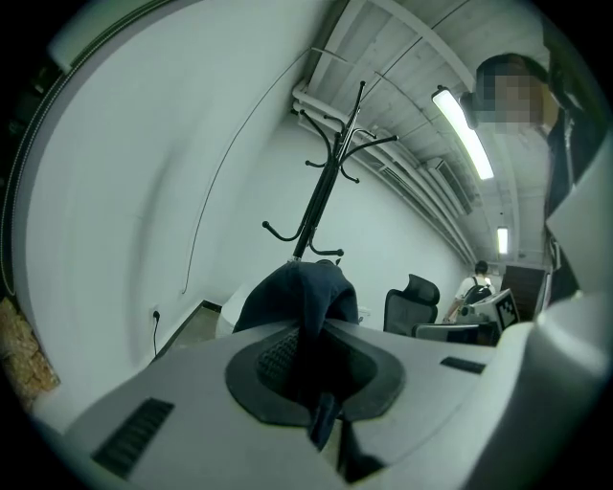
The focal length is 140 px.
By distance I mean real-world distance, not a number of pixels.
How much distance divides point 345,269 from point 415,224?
5.437 ft

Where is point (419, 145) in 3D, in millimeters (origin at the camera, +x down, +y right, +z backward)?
(-1372, 1529, -1467)

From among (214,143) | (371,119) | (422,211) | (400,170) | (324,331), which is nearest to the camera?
(324,331)

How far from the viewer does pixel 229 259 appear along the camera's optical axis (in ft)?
4.982

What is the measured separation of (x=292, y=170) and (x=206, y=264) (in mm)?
1429

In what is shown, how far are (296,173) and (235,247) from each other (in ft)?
3.739

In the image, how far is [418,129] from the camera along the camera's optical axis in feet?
4.114

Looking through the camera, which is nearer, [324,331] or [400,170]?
[324,331]

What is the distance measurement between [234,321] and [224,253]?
2.884 ft

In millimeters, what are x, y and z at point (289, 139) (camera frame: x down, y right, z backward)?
(-1365, -236, -1608)

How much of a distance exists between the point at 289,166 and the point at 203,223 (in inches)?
47.87

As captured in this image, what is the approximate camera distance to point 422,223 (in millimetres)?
2353

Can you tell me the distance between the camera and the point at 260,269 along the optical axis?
5.309ft

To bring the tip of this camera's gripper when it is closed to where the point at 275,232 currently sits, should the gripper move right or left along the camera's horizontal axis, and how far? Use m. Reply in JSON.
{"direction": "left", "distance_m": 0.113}

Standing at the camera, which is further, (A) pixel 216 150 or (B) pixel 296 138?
(B) pixel 296 138

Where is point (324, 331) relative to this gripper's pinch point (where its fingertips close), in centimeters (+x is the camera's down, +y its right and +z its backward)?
(1.0, 0.4, 1.4)

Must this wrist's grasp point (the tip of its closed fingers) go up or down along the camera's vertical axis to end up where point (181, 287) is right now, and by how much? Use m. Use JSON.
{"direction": "down", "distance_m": 0.257}

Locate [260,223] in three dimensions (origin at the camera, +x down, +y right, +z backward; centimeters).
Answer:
(-24.7, -54.8, -159.1)

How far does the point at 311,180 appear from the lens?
1.722 metres

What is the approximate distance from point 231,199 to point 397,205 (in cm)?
241.2

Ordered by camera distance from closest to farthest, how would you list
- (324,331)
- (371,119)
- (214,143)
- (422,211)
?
(324,331), (214,143), (371,119), (422,211)

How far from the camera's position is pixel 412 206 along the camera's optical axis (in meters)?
2.215

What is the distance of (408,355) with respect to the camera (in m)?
0.052

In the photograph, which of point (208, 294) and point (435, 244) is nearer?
point (208, 294)

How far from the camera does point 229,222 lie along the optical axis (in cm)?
149.6

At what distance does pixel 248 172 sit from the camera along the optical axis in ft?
4.712

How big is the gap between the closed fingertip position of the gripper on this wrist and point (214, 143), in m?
0.919
